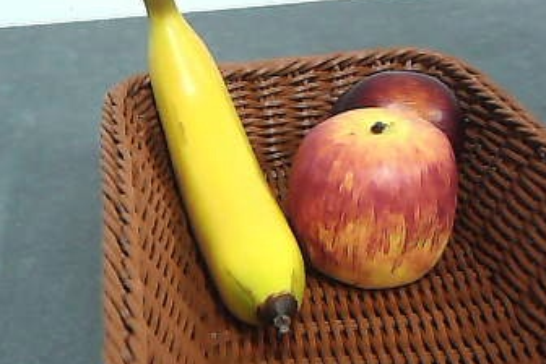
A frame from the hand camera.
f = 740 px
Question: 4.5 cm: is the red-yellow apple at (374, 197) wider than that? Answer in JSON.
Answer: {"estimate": true}

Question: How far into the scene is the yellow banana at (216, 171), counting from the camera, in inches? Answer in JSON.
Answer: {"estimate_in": 12.7}

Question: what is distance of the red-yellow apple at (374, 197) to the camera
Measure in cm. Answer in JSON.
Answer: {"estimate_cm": 28.9}

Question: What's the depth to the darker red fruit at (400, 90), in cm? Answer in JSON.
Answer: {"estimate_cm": 34.5}

